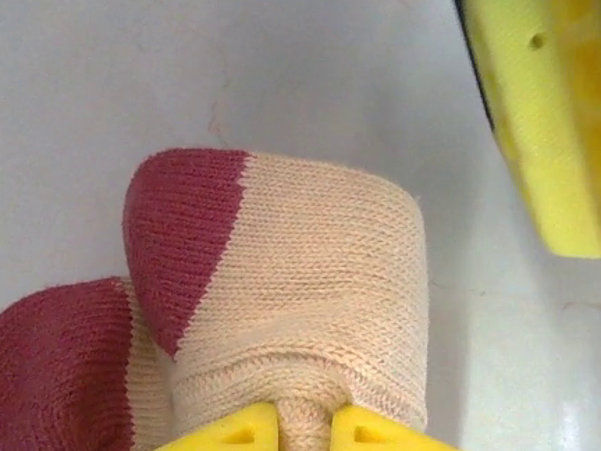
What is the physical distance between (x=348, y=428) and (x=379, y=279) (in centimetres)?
2.9

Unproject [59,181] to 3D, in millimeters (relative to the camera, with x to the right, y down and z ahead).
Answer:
(-71, -13, 161)

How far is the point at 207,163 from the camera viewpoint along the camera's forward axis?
0.366ft

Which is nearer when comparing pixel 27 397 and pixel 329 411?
pixel 329 411

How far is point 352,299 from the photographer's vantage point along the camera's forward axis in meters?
0.097

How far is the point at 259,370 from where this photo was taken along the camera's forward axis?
9.1 centimetres

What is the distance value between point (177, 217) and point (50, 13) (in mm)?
136

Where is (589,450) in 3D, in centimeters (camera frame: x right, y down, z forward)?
(7.2, 5.6, 13.5)

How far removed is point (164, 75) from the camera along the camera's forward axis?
188mm

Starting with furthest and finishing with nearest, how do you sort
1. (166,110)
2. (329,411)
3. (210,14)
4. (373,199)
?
(210,14) > (166,110) > (373,199) > (329,411)

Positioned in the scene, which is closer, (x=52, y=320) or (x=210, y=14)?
(x=52, y=320)

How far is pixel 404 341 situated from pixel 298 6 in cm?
16.0

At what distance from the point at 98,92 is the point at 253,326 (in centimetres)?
12.0

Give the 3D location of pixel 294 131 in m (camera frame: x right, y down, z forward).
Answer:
(-0.002, -0.031, 0.180)

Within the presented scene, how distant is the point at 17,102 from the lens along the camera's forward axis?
0.574 ft

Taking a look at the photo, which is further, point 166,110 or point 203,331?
point 166,110

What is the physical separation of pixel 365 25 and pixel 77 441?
174mm

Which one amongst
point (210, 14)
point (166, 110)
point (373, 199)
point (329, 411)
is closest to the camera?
point (329, 411)

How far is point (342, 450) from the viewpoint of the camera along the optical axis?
7.4cm

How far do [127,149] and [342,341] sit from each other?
10.7 centimetres

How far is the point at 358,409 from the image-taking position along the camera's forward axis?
8.7 centimetres

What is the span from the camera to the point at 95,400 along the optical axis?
4.44 inches

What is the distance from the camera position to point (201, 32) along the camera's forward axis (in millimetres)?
201
